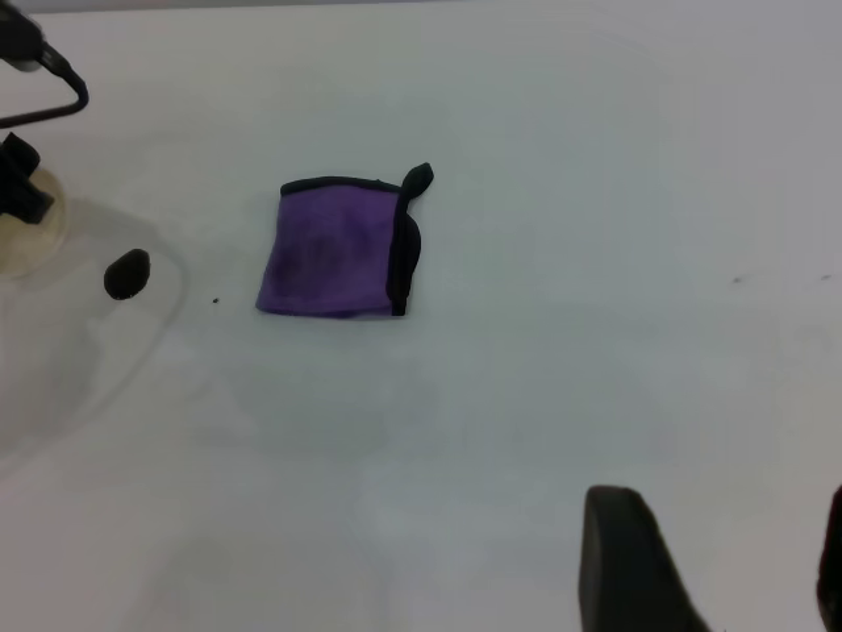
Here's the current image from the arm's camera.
Operator: width check, the purple rag vs 2in: is it wider
A) Yes B) No
Robot: A
Operator: What's the camera's distance to the purple rag?
A) 23.8in B) 44.1in
Robot: A
